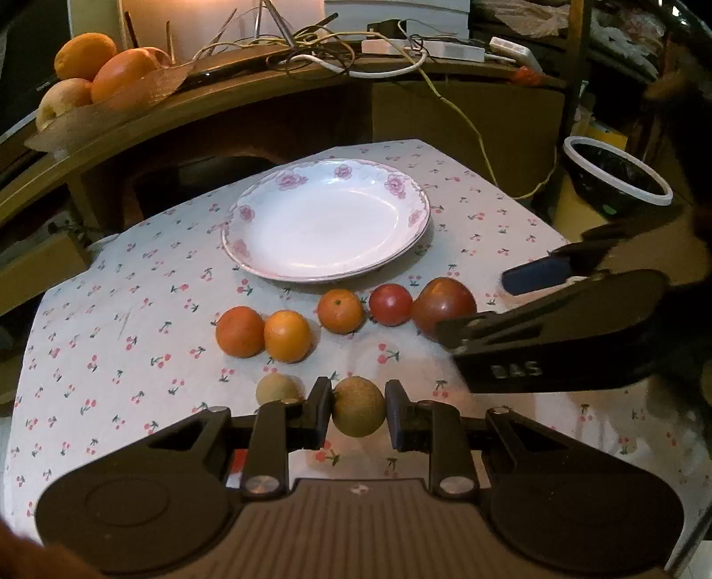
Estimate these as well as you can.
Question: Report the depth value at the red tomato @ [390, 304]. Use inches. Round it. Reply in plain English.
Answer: The red tomato @ [390, 304] is at a depth of 9 inches.

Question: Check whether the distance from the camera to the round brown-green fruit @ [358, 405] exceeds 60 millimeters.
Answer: yes

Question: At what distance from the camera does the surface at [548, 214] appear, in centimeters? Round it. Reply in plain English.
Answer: The camera is separated from the surface at [548, 214] by 75 centimeters.

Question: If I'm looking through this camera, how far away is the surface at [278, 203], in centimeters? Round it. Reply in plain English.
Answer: The camera sees the surface at [278, 203] at a depth of 33 centimeters.

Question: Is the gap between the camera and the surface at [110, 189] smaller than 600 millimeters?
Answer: yes

